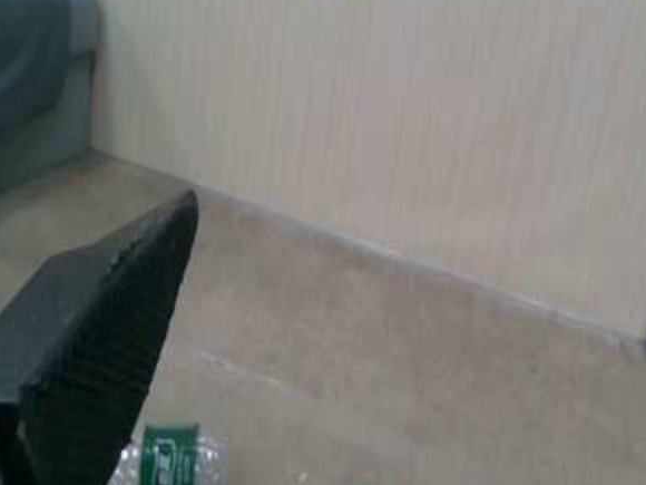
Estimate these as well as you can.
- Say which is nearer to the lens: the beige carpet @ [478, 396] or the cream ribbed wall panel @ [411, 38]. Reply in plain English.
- The beige carpet @ [478, 396] and the cream ribbed wall panel @ [411, 38] differ in depth, and the closer of them is the beige carpet.
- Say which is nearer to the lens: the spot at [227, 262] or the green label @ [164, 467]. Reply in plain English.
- The spot at [227, 262] and the green label @ [164, 467] differ in depth, and the closer of them is the green label @ [164, 467].
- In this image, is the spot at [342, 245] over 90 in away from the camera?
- no
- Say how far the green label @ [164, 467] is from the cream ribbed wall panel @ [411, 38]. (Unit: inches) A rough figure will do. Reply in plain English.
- The segment joining the green label @ [164, 467] and the cream ribbed wall panel @ [411, 38] has a length of 28 in.
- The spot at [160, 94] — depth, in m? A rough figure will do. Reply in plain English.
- The camera is separated from the spot at [160, 94] by 1.22 m.
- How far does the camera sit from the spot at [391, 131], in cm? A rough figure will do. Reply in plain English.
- The distance between the lens and the spot at [391, 131] is 109 cm.
